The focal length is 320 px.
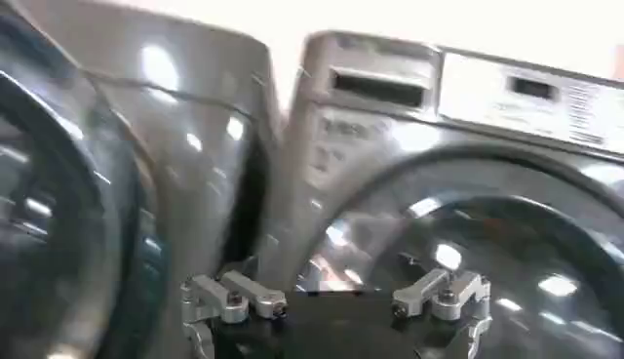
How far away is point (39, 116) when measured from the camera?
1.488 feet

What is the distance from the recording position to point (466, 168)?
51.7cm

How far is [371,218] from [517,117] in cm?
29.4

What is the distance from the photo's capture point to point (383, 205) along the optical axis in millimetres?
507

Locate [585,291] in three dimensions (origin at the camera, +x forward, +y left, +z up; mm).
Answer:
(516, -436, -170)

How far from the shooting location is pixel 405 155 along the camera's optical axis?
0.503 metres

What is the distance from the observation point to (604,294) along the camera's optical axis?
51.0 centimetres

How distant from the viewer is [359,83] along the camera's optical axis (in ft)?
1.703

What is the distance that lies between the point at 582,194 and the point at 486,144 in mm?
173

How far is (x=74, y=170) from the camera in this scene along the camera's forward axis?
1.527 ft

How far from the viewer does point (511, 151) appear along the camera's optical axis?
513mm

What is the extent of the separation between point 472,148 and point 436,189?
0.087 metres

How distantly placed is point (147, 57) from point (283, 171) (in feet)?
0.907

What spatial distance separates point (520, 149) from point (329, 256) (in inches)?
13.65

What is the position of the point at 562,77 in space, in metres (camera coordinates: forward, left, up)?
(0.532, -0.410, 0.180)

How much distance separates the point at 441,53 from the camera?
53.5 cm

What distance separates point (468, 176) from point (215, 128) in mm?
412

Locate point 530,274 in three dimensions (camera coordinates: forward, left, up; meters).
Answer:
(0.526, -0.354, -0.146)
